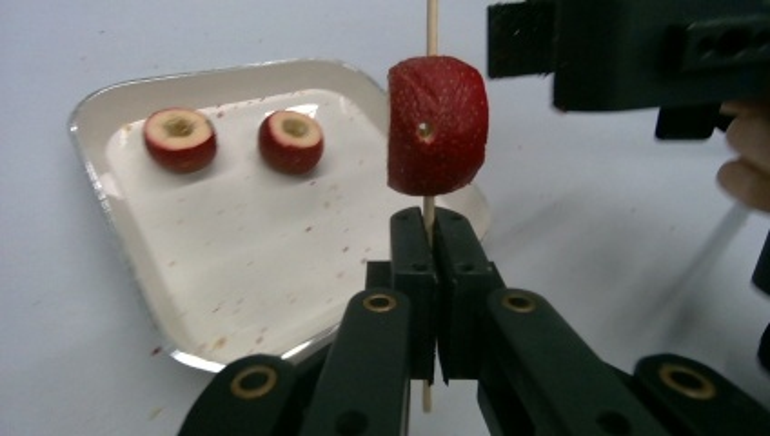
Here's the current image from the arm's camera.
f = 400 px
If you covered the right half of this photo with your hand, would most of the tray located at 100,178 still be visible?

Yes.

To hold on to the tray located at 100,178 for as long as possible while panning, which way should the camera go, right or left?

Left.

